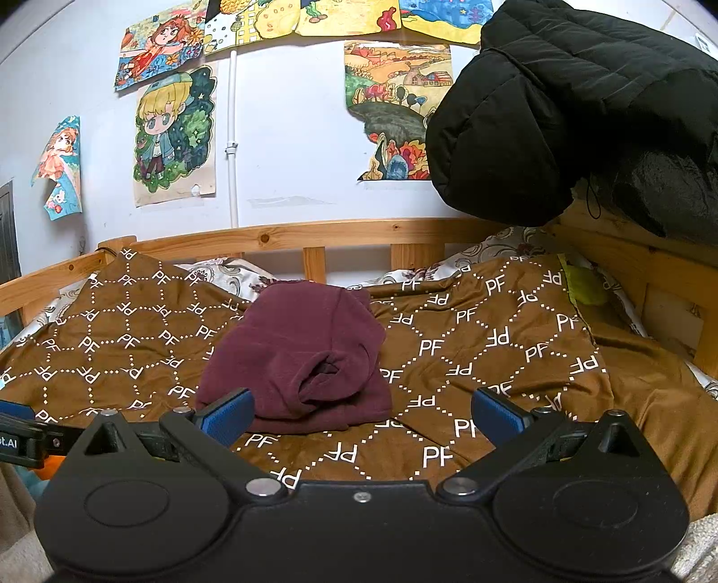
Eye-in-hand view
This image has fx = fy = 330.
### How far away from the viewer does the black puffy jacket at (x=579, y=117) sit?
31.4 cm

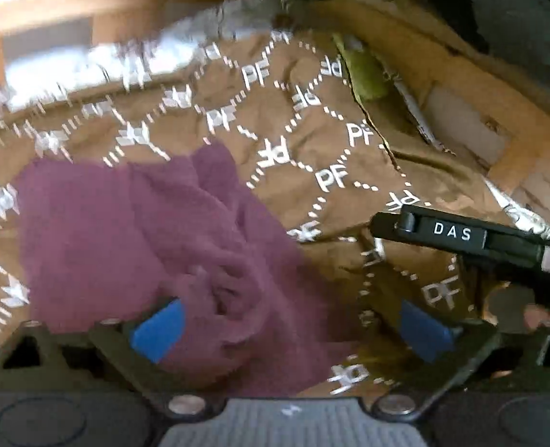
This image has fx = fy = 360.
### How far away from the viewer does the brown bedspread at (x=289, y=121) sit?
38.1 cm

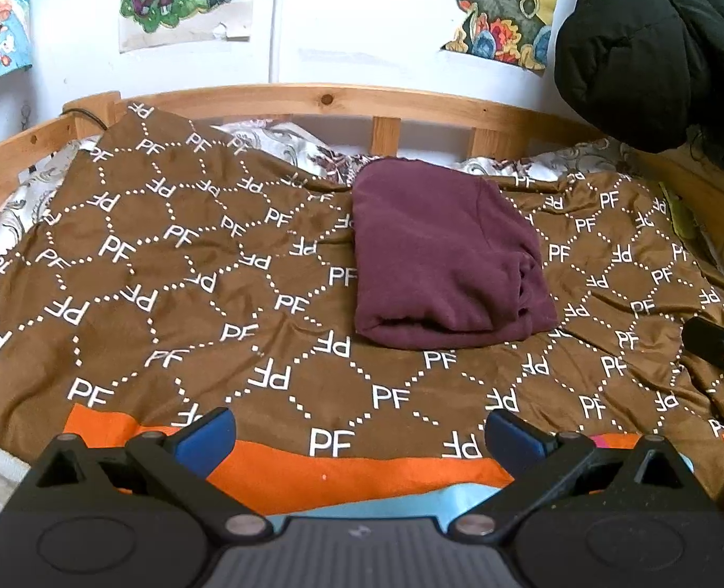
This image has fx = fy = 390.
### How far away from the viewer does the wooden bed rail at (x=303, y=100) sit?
60.4 cm

